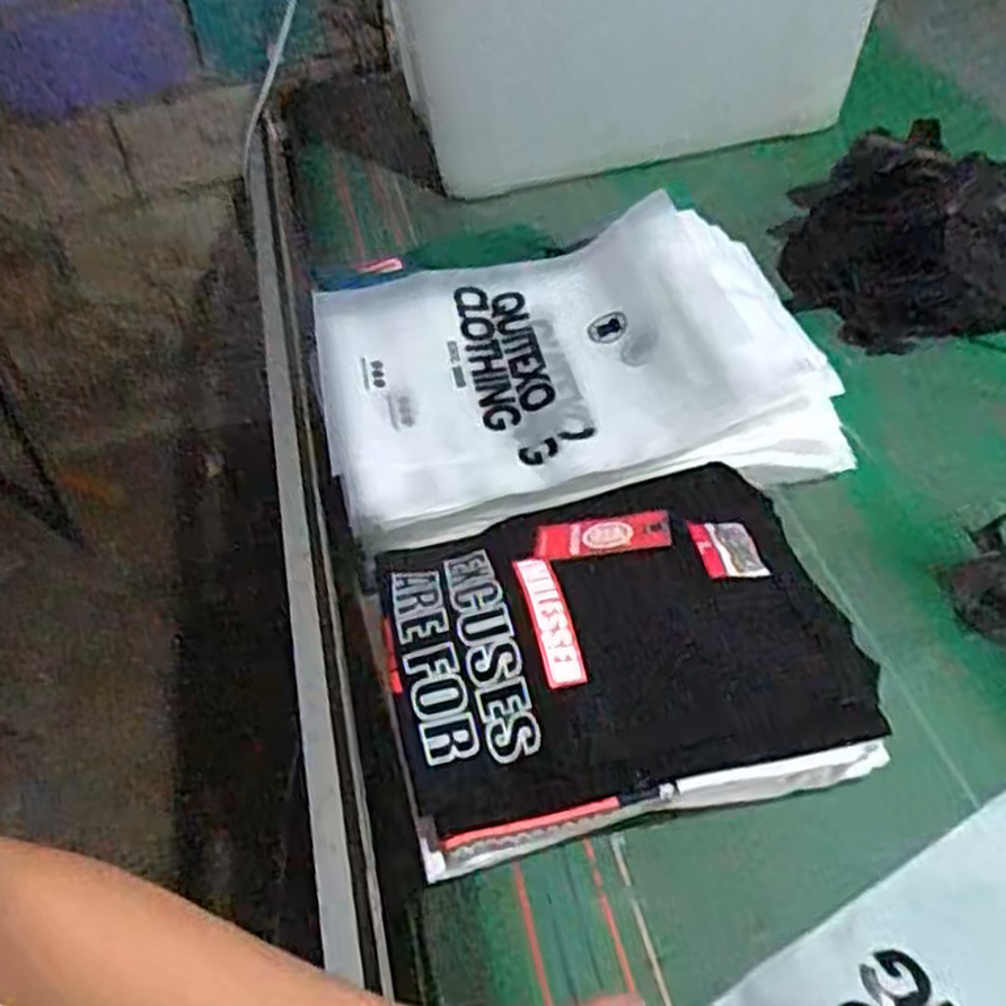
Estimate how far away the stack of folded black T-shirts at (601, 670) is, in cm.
62.7
